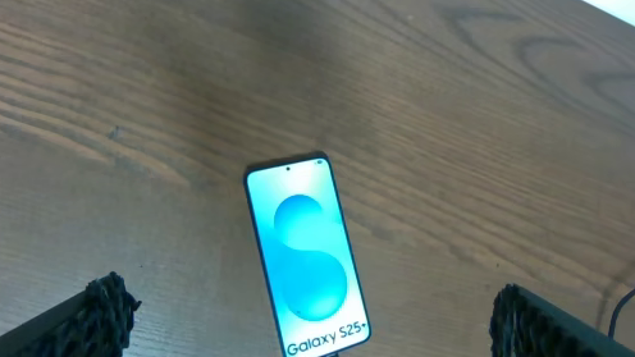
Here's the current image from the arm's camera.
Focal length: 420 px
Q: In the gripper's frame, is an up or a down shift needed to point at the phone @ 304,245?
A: down
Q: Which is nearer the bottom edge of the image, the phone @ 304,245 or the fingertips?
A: the fingertips
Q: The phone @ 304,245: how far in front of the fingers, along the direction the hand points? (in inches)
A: 8 in
